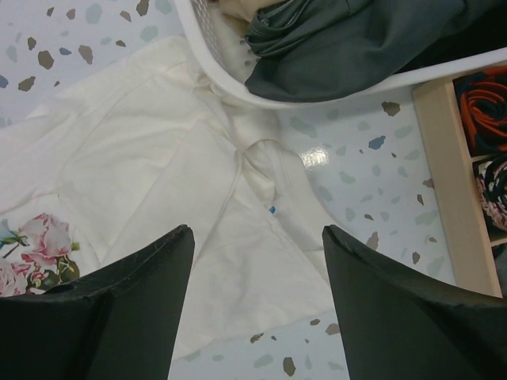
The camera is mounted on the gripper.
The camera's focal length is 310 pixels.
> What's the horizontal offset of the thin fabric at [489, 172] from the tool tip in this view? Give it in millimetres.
Right 194 mm
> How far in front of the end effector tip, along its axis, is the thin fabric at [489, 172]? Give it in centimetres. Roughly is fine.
About 10 cm
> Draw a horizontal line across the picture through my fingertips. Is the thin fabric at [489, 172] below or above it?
Above
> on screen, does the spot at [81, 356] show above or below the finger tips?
Below
